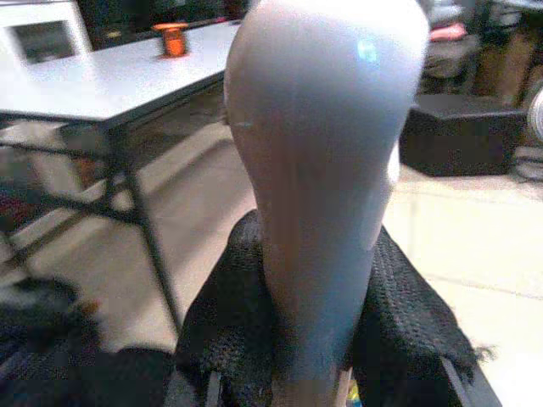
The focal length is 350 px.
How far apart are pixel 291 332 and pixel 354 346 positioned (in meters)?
0.01

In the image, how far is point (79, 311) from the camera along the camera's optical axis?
921 mm

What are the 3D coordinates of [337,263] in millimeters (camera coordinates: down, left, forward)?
(9, -10, 56)

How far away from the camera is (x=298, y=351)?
66 mm

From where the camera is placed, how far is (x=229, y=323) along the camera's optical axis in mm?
61

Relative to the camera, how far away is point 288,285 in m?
0.06

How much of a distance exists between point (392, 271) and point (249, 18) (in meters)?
0.06

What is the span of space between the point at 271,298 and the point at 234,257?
0.01 m

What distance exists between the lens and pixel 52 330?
802mm

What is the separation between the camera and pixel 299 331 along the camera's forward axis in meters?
0.06

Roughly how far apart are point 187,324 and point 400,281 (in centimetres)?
4.1

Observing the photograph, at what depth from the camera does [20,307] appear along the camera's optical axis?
798mm

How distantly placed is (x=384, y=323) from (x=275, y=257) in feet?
0.07

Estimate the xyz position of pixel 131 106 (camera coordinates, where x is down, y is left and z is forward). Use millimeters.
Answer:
(-149, 217, 526)

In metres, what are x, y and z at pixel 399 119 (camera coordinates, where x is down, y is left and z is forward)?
(-0.015, -0.022, 0.062)

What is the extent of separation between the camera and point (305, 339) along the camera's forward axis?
0.211ft

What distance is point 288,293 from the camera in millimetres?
62

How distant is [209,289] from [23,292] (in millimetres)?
1059
